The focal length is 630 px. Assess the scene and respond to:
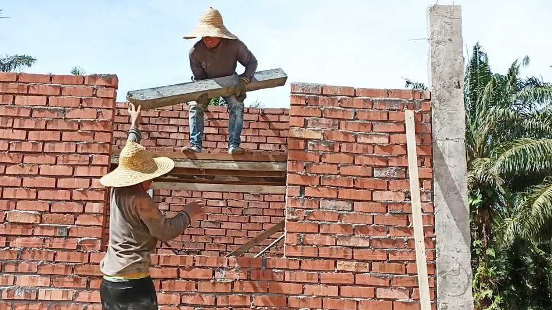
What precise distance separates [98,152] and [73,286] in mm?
995

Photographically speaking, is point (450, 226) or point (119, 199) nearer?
point (119, 199)

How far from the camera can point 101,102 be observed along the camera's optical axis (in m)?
4.76

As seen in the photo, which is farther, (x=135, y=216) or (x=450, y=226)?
(x=450, y=226)

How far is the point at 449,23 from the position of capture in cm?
505

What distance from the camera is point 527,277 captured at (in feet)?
47.3

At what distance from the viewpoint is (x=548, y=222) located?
12.1 metres

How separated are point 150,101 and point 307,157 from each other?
1.27 meters

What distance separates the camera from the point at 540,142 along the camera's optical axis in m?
11.3

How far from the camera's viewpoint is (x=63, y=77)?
4779 millimetres

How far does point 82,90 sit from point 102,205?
0.92 m

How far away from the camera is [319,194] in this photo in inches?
187

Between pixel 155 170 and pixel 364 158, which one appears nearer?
pixel 155 170

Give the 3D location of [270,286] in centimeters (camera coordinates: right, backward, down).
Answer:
(-4, -453, 95)

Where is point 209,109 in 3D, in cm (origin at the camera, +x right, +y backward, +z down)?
(-81, -754, -55)

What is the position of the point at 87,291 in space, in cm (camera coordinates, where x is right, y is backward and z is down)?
(-134, -444, 97)

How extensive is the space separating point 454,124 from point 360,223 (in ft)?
3.52

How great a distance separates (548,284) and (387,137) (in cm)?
1090

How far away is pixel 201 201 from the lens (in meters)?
7.83

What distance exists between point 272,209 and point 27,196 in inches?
154

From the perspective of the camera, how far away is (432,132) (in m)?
4.90
